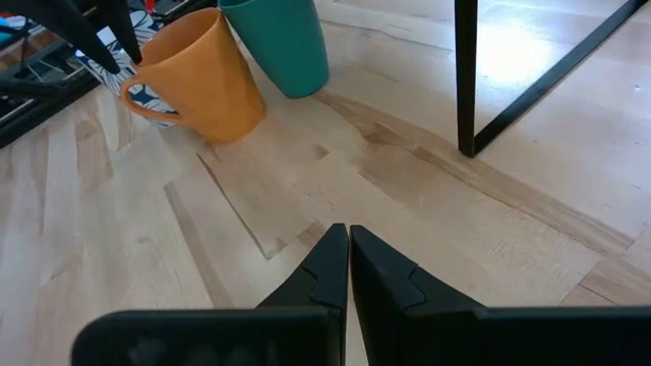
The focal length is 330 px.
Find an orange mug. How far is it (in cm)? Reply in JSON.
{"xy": [193, 67], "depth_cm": 26.0}
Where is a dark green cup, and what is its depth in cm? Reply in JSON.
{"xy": [277, 25], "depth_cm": 26.8}
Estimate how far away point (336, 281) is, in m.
0.068
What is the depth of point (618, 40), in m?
0.235
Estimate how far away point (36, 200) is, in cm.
39.7
